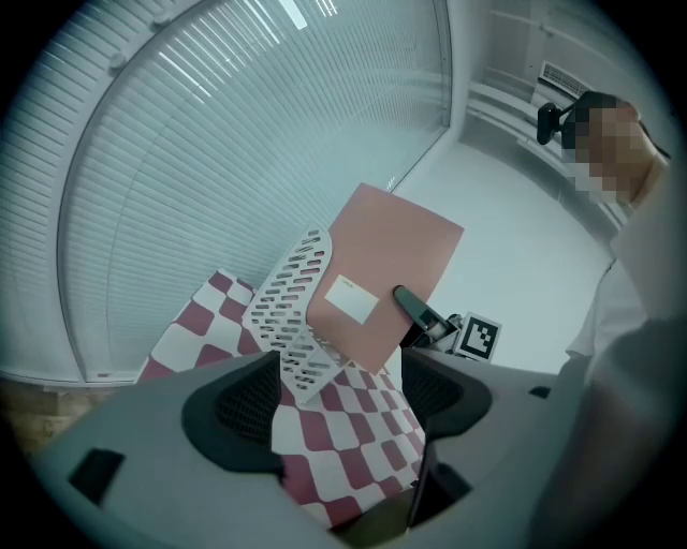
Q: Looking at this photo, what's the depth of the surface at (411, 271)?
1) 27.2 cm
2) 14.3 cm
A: 1
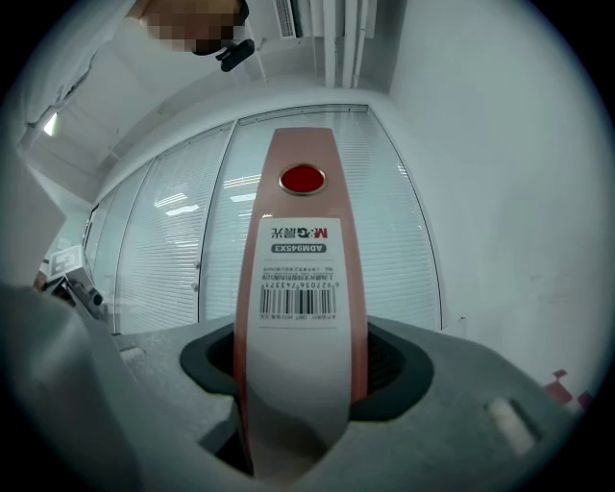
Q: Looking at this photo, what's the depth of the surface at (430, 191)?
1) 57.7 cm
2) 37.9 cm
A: 1
